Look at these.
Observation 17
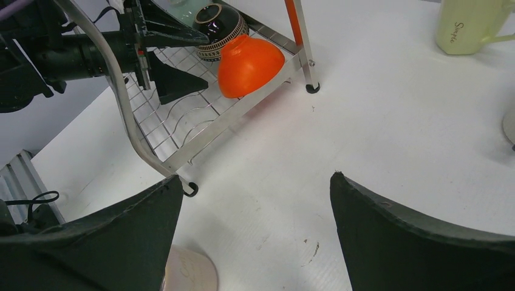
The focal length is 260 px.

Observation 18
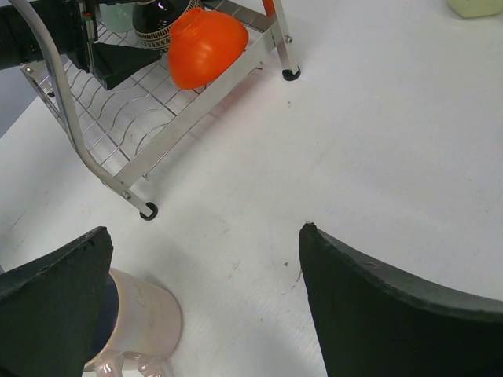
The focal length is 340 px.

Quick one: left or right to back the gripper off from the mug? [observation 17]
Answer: left
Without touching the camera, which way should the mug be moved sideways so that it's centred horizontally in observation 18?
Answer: right
